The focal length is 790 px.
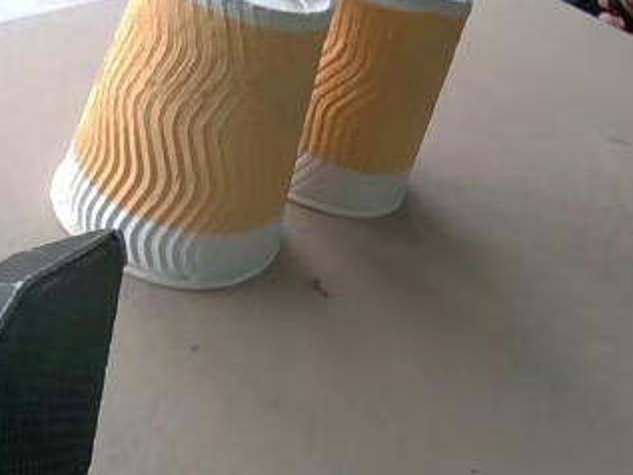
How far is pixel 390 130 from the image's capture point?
0.276 metres

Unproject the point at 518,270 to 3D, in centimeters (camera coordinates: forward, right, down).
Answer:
(29.2, 7.5, 1.2)

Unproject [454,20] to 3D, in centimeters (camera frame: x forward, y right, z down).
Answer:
(27.2, 4.8, -7.6)

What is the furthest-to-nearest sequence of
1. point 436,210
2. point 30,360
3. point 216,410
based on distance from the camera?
point 436,210, point 216,410, point 30,360

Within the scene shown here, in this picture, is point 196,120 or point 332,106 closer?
point 196,120

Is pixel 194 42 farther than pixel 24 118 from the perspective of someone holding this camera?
No

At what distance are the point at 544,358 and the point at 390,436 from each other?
72mm

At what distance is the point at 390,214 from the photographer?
0.295 m

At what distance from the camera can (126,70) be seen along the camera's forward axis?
214mm

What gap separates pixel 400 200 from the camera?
11.90 inches

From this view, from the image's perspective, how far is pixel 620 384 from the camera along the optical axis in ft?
0.826

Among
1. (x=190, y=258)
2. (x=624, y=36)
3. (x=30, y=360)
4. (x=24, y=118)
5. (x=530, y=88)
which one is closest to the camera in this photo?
(x=30, y=360)

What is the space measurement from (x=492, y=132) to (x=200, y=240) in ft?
0.701

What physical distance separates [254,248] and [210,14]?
0.222 ft

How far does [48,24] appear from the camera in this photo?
12.62 inches

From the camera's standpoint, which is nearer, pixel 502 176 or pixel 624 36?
pixel 502 176

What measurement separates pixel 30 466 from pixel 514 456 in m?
0.164

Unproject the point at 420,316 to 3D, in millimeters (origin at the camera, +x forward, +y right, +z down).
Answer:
(249, 33, 25)

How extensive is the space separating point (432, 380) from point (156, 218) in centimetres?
9.0

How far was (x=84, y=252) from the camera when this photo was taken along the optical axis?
89 millimetres

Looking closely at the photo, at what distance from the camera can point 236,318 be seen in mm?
218

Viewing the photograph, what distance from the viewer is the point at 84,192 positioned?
0.227 m

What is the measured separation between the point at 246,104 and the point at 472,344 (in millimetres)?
103
